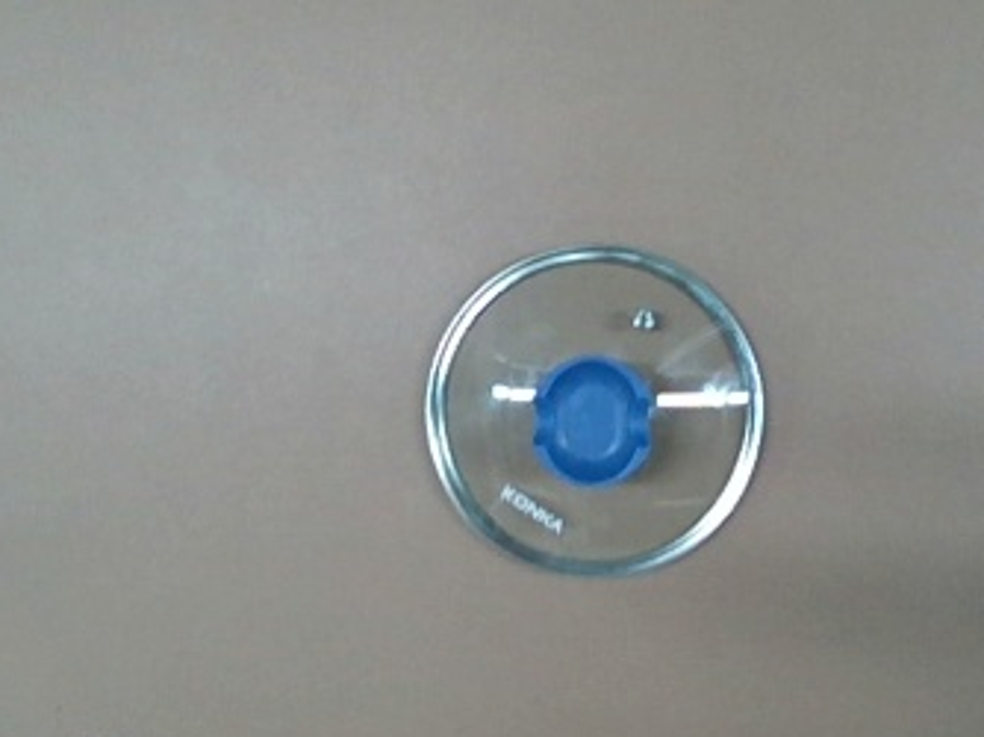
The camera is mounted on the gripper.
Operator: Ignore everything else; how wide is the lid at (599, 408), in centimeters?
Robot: around 17.3 centimeters
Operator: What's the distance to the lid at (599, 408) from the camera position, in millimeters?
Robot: around 538 millimeters
